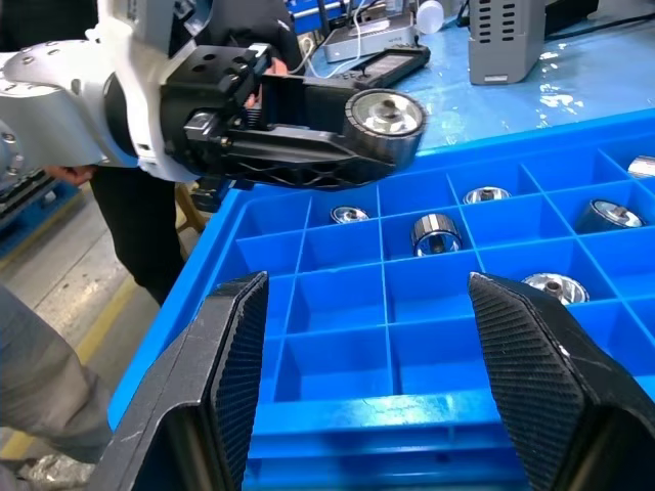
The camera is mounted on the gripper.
nearer the camera? the spot at pixel (302, 327) or the spot at pixel (264, 276)
1: the spot at pixel (264, 276) 2: the spot at pixel (302, 327)
-> 1
nearer the camera? the spot at pixel (286, 419) or the spot at pixel (529, 261)
1: the spot at pixel (286, 419) 2: the spot at pixel (529, 261)
-> 1
nearer the camera? the spot at pixel (186, 169) or the spot at pixel (534, 213)
1: the spot at pixel (186, 169) 2: the spot at pixel (534, 213)
-> 1
Measure how far the spot at pixel (302, 327) and the spot at pixel (286, 419) are from each other.
1: 3.5 inches 2: 7.7 inches
-> 1
Is the spot at pixel (356, 358) out past 16 inches from the camera?
1: Yes 2: No
-> 2
Quick check: how far is the spot at pixel (356, 358) from the spot at pixel (534, 213)?
1: 5.8 inches 2: 3.5 inches
-> 1
Quick check: how far is the spot at pixel (186, 169) from the spot at pixel (264, 276)?
1: 4.0 inches 2: 7.1 inches
-> 1
